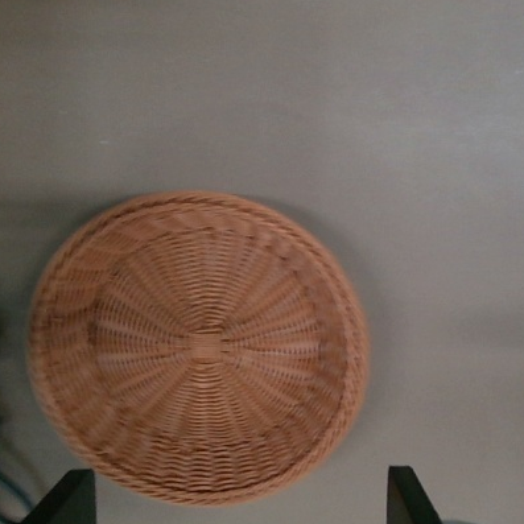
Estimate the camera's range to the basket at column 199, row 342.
Roughly 48 centimeters.

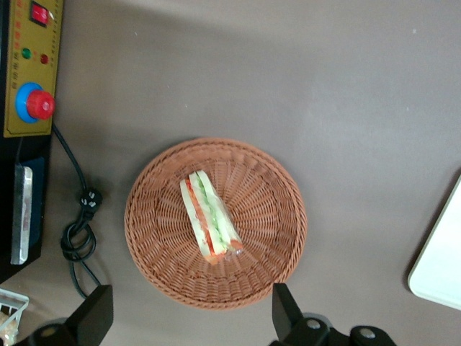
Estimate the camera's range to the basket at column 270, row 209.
Roughly 48 centimeters.

